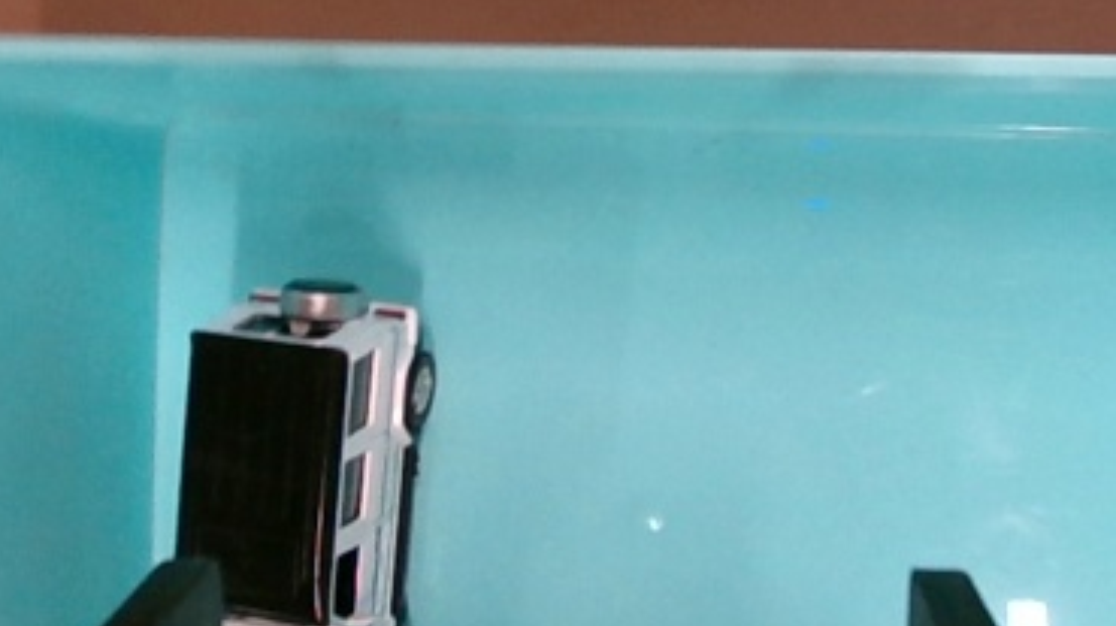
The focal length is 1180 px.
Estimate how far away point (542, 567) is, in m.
0.302
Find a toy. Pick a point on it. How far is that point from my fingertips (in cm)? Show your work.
Where the fingertips would meet: pixel (574, 594), depth ~ 16.4 cm
Toy: pixel (313, 382), depth ~ 26.5 cm
Ahead = object depth - fingertip depth = 26.5 - 16.4 = 10.1 cm
Right of the fingertips ~ -6.6 cm
Down from the fingertips ~ -1.1 cm
Distance = sqrt(ahead**2 + right**2 + down**2) = sqrt(10.1**2 + (-6.6)**2 + (-1.1)**2) = 12.1 cm
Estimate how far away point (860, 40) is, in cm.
29.1
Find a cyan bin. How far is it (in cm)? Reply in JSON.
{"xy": [802, 328], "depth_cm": 29.2}
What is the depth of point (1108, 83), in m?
0.211
